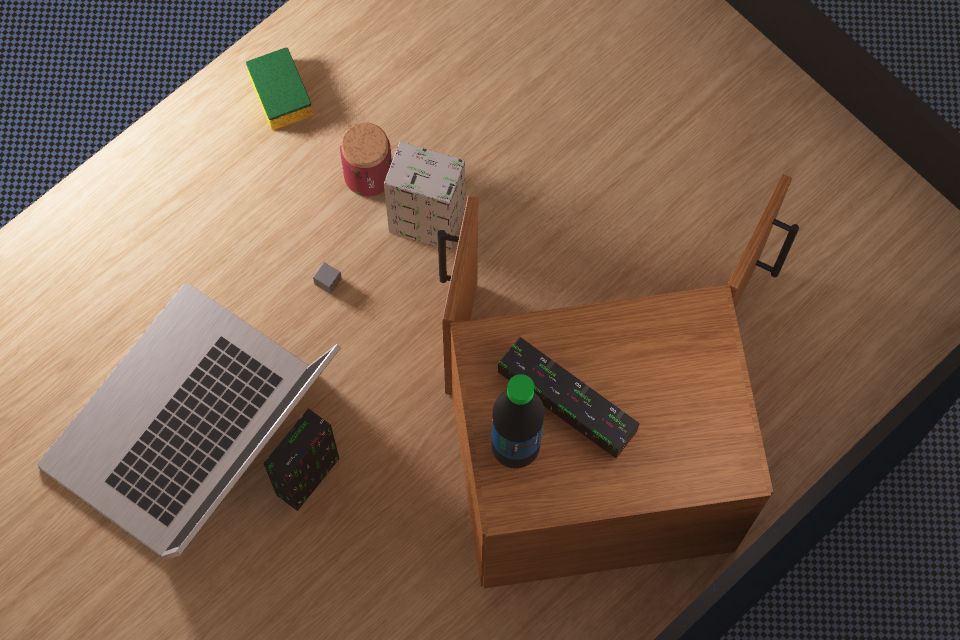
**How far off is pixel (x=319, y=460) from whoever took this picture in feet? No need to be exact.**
8 feet.

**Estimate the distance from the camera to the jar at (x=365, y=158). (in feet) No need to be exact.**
8 feet.

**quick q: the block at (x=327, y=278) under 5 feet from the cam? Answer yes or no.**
No.

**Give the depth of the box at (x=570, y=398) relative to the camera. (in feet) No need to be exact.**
7 feet.

